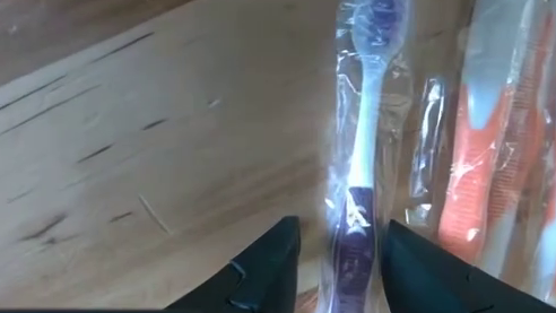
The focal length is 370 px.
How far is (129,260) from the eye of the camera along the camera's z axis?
0.104 m

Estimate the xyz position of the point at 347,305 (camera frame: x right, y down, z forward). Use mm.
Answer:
(20, 44, 104)

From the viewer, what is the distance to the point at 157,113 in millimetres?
96

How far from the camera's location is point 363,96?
95 mm

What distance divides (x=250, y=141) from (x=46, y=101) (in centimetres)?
5.1

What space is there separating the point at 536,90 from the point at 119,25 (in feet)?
0.359

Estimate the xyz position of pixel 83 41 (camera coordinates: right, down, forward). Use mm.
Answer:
(-47, -28, 91)

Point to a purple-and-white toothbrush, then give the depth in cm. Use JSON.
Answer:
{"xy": [362, 136], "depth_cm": 9.6}

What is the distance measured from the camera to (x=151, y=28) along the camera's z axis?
91 mm

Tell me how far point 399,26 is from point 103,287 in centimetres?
10.7

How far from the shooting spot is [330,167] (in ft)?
0.327

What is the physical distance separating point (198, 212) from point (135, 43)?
1.80 inches

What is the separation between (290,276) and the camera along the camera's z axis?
0.089 m

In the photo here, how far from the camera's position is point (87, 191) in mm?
99

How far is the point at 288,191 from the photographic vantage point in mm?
101
